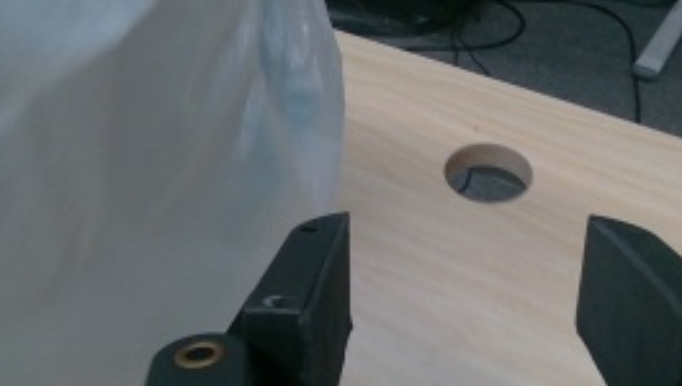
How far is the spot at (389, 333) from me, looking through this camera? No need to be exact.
10 inches
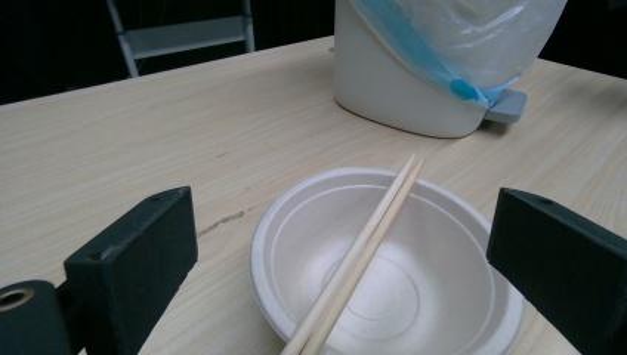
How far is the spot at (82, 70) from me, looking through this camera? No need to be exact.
69 inches
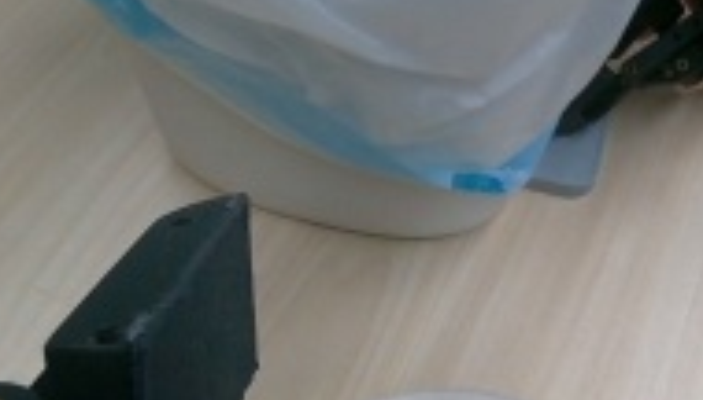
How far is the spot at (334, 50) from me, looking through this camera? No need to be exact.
9 inches
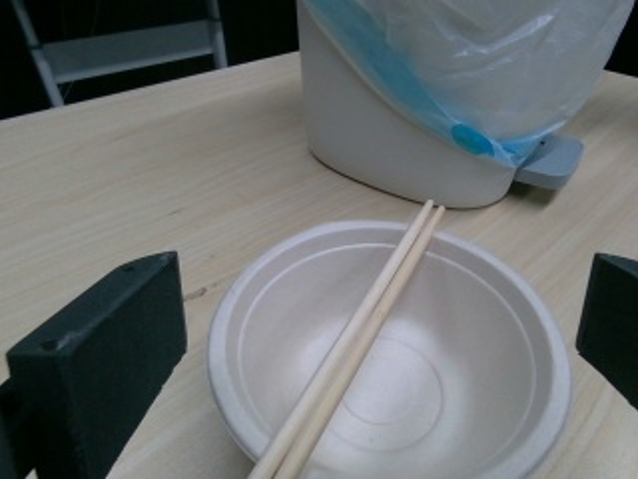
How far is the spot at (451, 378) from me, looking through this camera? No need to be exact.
8 inches
